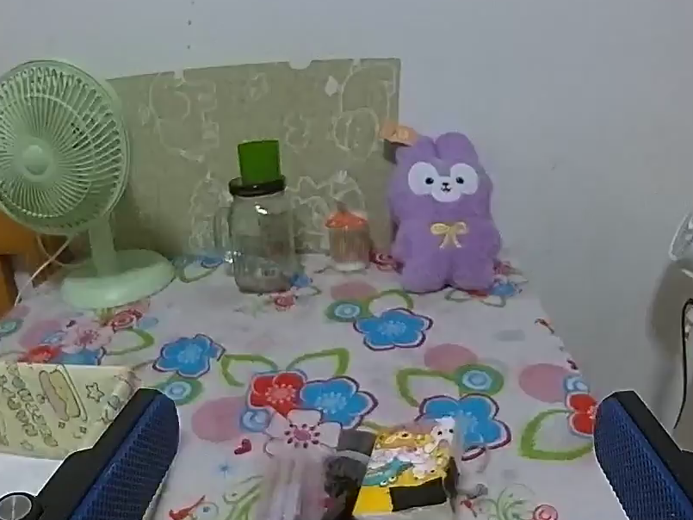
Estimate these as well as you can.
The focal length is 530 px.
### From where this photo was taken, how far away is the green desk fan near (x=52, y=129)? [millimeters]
496

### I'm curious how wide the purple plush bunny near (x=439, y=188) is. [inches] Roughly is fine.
5

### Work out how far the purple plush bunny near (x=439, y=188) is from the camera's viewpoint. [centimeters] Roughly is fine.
66

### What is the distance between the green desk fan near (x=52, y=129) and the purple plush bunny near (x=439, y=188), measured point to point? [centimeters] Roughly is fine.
47

